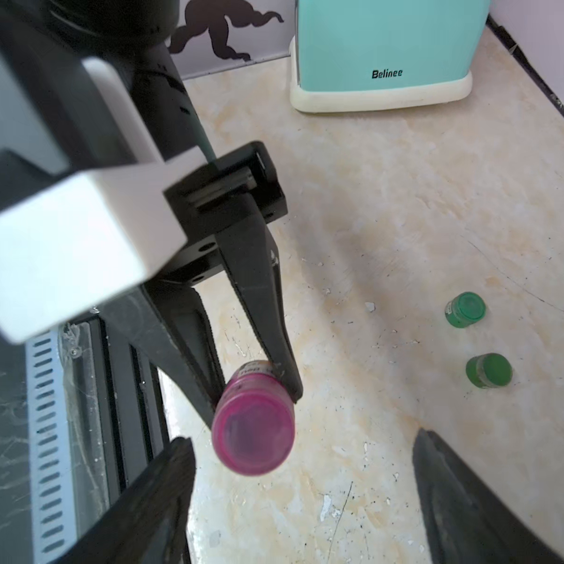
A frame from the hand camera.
foreground pick, the magenta paint jar @ (255, 408) vs the green jar @ (465, 310): the magenta paint jar
true width of the magenta paint jar @ (255, 408): 3.1 centimetres
